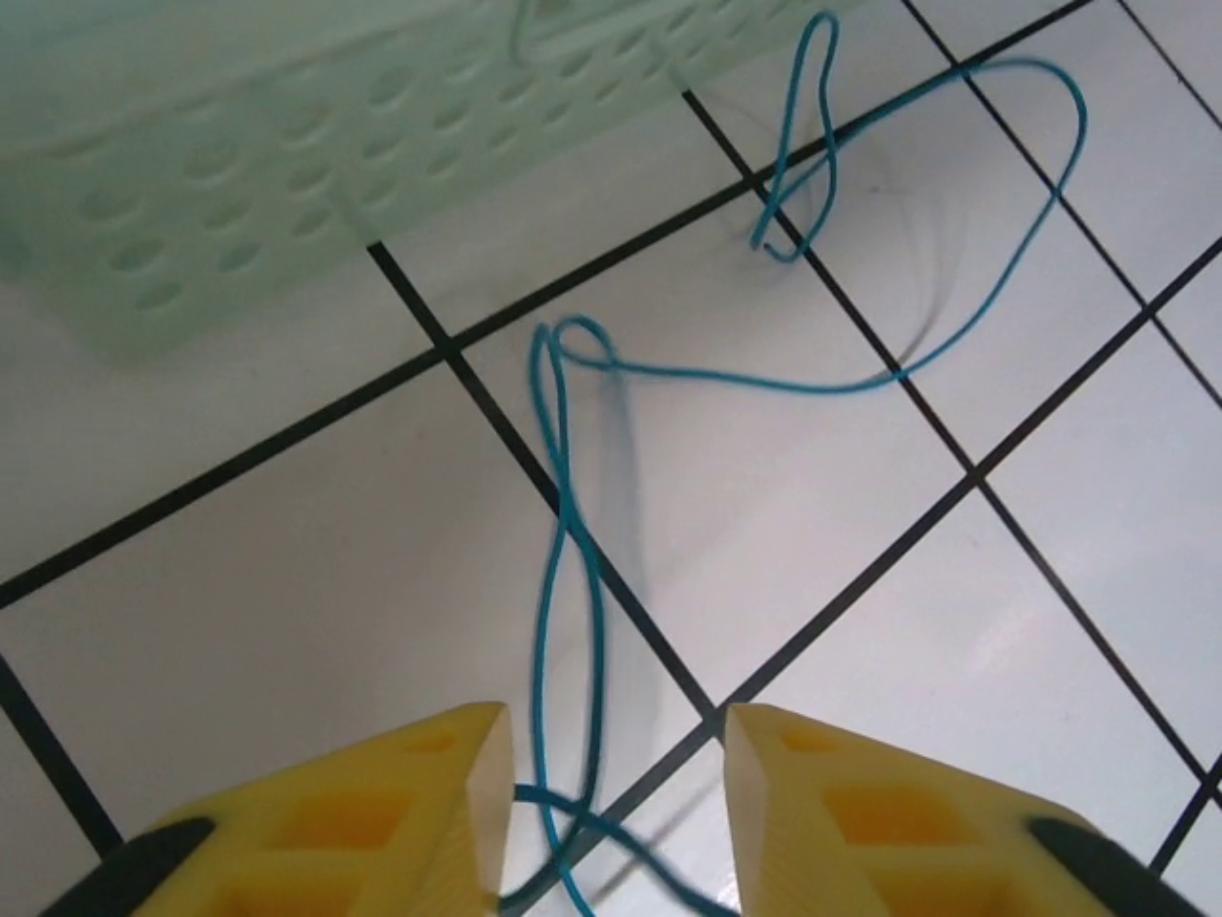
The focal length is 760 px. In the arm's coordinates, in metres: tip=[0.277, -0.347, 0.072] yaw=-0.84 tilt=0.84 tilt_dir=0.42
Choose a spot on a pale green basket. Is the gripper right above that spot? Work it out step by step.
Pale green basket: pixel (230, 172)
Spot straight below the gripper: (517, 730)
Error right in the image ≈ -0.057 m
Error up in the image ≈ 0.080 m
Image right, in the arm's axes = (cos(yaw), sin(yaw)) = (cos(-0.84), sin(-0.84)) = (0.667, -0.745)
Image up, in the arm's axes = (-sin(yaw), cos(yaw)) = (0.745, 0.667)
Move = error right × image right + error up × image up = -0.057 × (0.667, -0.745) + 0.080 × (0.745, 0.667) = (0.022, 0.096) m
New position = tip + move = (0.277, -0.347) + (0.022, 0.096) = (0.299, -0.251) m
Length of the move = √(0.022² + 0.096²) = 0.098 m
Lined up (within 0.02 m)? 0.098 ≥ 0.02, so no
